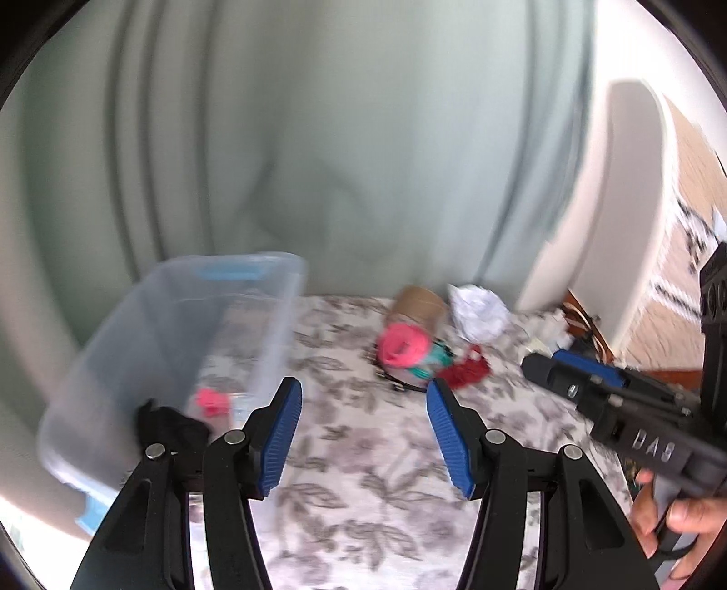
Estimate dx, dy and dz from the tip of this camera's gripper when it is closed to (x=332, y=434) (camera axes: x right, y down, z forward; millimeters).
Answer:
(-33, 112, 179)

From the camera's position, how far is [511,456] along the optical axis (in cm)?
6.3

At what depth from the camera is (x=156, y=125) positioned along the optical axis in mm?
227

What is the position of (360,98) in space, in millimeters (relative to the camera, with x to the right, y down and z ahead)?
(-1, -289, 301)

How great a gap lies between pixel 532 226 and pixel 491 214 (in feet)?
0.30

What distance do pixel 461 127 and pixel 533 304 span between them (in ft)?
1.34

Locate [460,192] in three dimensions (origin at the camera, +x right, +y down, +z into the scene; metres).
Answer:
(0.148, -0.177, 0.373)

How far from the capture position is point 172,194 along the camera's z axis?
0.30 metres

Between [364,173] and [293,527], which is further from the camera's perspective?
[364,173]

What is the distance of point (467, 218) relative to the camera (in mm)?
398

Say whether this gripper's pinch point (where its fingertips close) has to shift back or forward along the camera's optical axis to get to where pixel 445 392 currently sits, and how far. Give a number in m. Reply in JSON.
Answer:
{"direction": "back", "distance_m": 0.031}

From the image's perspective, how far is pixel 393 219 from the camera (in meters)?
0.42

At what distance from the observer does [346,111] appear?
315 millimetres

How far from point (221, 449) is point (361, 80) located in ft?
1.35

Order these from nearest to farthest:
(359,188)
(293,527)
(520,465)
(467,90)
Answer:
(520,465) → (293,527) → (467,90) → (359,188)

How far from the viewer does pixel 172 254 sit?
352 mm

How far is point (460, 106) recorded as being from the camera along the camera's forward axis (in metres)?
0.29

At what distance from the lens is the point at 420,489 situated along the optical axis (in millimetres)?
256

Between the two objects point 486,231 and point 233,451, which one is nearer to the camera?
point 233,451

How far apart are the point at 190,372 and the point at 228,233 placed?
0.24 metres

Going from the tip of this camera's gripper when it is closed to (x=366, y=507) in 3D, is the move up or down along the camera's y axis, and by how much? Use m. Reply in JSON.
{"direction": "down", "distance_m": 0.169}

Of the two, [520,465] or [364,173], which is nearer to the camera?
[520,465]

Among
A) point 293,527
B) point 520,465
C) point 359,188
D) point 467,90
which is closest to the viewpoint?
point 520,465

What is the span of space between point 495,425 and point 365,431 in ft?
0.57

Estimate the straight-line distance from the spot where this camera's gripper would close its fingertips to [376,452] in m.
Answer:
0.21

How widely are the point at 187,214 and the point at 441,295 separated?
451mm

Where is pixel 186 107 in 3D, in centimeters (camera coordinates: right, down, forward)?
(-23.4, -27.4, 24.6)
